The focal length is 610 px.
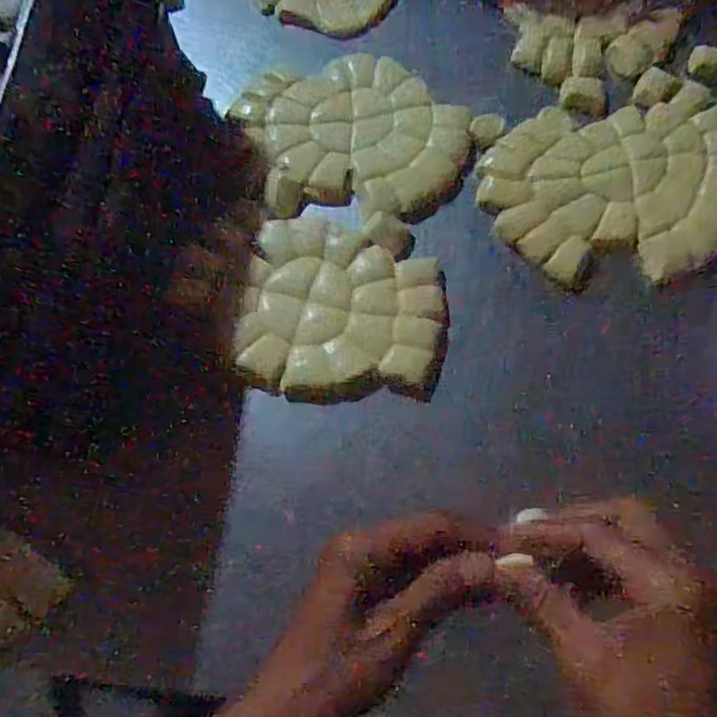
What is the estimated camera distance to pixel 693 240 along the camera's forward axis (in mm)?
565

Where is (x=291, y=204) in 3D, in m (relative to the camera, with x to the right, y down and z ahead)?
(-0.064, -0.147, 0.580)

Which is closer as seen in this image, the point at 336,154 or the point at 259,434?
the point at 259,434

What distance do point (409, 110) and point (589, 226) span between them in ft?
0.694

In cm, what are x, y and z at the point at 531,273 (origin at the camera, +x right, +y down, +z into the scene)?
(16.2, -8.0, 57.0)

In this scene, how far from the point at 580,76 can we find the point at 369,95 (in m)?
0.218

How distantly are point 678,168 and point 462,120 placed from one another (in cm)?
21.1

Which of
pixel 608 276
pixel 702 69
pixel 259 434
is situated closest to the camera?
pixel 259 434

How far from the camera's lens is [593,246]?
1.848ft

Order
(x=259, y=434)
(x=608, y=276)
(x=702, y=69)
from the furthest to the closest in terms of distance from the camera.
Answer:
(x=702, y=69) → (x=608, y=276) → (x=259, y=434)

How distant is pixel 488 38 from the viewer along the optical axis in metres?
0.643

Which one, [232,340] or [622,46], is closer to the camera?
[232,340]

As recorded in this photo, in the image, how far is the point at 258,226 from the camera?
0.560 m

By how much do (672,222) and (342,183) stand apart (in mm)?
310

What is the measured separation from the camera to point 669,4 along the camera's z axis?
0.636 m

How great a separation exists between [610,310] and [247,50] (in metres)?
0.461

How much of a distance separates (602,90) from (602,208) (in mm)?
143

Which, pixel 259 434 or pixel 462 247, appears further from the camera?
pixel 462 247

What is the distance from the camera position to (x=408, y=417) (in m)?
0.522

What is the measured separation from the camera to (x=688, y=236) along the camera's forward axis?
0.563 m

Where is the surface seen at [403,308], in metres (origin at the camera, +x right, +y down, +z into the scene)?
(0.040, -0.045, 0.539)

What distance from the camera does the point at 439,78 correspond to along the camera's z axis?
24.80 inches

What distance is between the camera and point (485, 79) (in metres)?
0.631
